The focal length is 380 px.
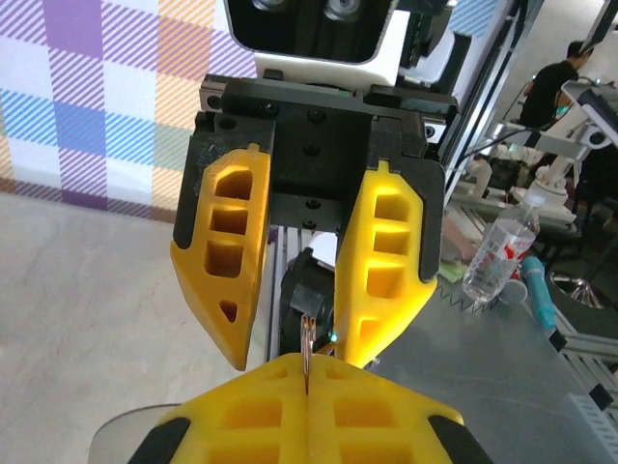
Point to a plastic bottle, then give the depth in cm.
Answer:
(492, 262), 69.0 cm

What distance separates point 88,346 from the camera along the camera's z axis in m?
0.458

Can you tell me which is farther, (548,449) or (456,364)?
(456,364)

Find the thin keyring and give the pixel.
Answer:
(307, 351)

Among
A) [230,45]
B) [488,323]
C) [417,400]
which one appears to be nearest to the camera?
[417,400]

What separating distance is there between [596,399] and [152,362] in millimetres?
650

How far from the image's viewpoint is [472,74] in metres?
0.655

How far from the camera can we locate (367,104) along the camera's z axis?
13.6 centimetres

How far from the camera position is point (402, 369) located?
544mm

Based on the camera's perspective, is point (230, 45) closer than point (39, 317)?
No

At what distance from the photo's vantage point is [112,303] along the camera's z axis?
1.720 feet

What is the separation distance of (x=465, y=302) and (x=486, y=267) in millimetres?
76

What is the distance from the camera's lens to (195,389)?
44.5 cm

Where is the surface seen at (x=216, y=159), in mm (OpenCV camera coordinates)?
(-28, -24, 121)

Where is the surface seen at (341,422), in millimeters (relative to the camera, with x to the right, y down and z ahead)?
(7, 35, 69)

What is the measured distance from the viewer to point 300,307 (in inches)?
17.70

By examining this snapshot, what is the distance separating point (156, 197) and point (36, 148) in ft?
0.772

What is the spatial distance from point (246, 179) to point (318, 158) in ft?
0.115

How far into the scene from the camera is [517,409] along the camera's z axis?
0.532 meters
